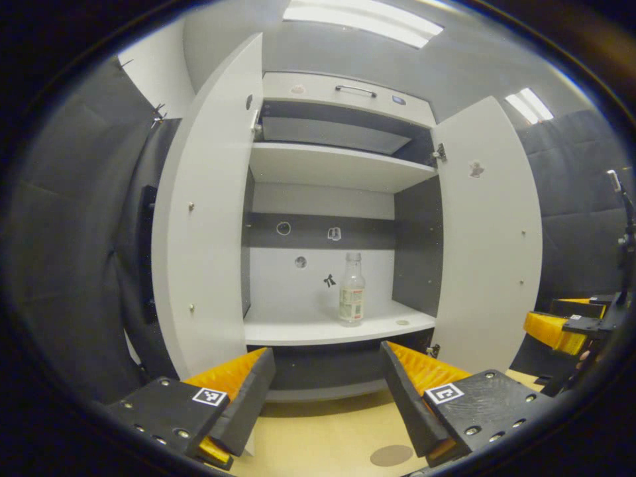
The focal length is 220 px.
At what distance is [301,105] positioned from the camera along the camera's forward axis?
1.490 feet

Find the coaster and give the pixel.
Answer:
(391, 455)

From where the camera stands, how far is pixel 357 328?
0.481 metres

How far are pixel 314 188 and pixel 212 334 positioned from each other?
617 mm

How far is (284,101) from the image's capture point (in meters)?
0.432

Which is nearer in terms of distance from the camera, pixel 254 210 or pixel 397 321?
pixel 397 321

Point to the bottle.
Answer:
[352, 289]

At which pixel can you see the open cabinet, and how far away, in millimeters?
(340, 165), 529 millimeters

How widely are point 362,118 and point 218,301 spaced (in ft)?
1.975

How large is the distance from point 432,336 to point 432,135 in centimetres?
65.7

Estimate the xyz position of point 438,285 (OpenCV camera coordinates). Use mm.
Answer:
(328, 145, 496)

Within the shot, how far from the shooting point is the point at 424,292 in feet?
1.829

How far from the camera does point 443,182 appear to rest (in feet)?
1.565

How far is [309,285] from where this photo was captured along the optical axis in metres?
0.693

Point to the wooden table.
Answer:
[319, 437]

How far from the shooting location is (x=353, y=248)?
2.387 ft

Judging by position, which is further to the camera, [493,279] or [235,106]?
[493,279]

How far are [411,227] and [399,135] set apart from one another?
1.148 ft

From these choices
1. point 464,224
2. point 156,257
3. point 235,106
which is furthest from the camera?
point 464,224

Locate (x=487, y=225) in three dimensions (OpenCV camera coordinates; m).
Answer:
(0.359, -0.033, 0.342)

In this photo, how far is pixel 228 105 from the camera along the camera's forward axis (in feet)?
0.671
